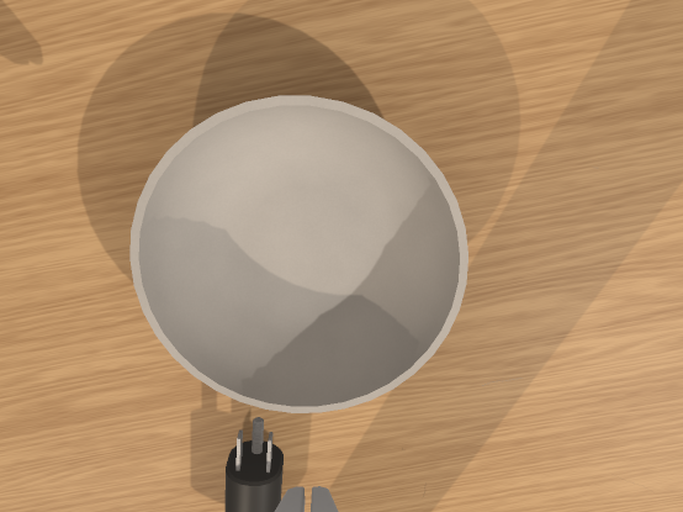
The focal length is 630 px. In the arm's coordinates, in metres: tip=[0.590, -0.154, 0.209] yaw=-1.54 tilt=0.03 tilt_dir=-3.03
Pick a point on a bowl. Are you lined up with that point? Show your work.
Bowl: at (298, 254)
Spot straight below the gripper: (323, 289)
Error right in the picture ~ -0.010 m
Error up in the picture ~ 0.015 m
Picture right, in the arm's axes = (cos(yaw), sin(yaw)) = (cos(-1.54), sin(-1.54)) = (0.031, -1.000)
Picture up, in the arm's axes = (-sin(yaw), cos(yaw)) = (1.000, 0.031)
Move = error right * picture right + error up * picture up = -0.010 * (0.031, -1.000) + 0.015 * (1.000, 0.031) = (0.015, 0.010) m
New position = tip + move = (0.590, -0.154) + (0.015, 0.010) = (0.605, -0.144) m
Length of the move = sqrt(0.015**2 + 0.010**2) = 0.018 m
Lined up (within 0.02 m)? 0.018 < 0.02, so yes
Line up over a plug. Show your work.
Plug: at (250, 490)
Spot straight below the gripper: (323, 289)
Error right in the picture ~ -0.032 m
Error up in the picture ~ -0.078 m
Picture right, in the arm's axes = (cos(yaw), sin(yaw)) = (cos(-1.54), sin(-1.54)) = (0.031, -1.000)
Picture up, in the arm's axes = (-sin(yaw), cos(yaw)) = (1.000, 0.031)
Move = error right * picture right + error up * picture up = -0.032 * (0.031, -1.000) + (-0.078) * (1.000, 0.031) = (-0.079, 0.030) m
New position = tip + move = (0.590, -0.154) + (-0.079, 0.030) = (0.511, -0.124) m
Length of the move = sqrt((-0.079)**2 + 0.030**2) = 0.085 m
Already lined up (within 0.02 m)? 0.085 >= 0.02, so no
